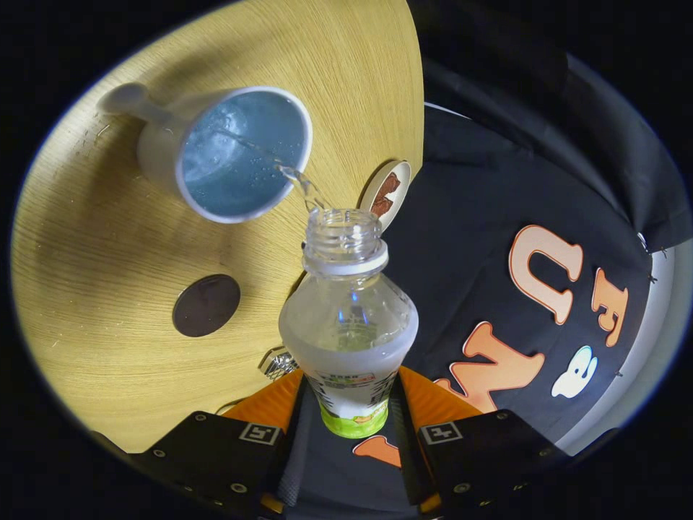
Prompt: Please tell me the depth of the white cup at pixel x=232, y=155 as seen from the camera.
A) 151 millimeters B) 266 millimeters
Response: A

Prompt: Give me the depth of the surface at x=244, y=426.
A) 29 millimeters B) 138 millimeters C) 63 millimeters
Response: C

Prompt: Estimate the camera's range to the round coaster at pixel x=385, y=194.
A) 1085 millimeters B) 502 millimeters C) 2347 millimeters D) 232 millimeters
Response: B

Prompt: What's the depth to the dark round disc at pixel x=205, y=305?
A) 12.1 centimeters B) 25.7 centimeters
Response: B

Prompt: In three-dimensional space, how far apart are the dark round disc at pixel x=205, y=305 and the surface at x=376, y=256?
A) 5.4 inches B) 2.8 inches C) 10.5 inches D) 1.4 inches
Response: C

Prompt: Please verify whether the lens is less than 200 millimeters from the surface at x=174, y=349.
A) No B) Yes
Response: A

